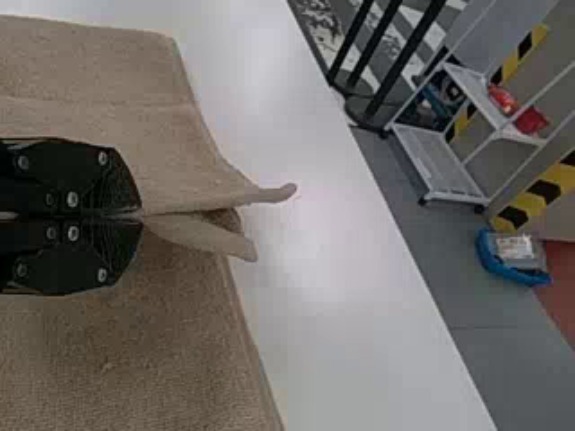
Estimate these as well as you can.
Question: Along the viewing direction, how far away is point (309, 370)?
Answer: 10.5 inches

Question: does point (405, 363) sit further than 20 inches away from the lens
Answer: no

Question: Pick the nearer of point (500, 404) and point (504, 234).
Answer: point (500, 404)

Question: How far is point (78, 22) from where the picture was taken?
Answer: 16.9 inches

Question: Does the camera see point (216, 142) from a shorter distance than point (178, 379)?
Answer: no

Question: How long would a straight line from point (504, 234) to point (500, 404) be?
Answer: 32.5 inches

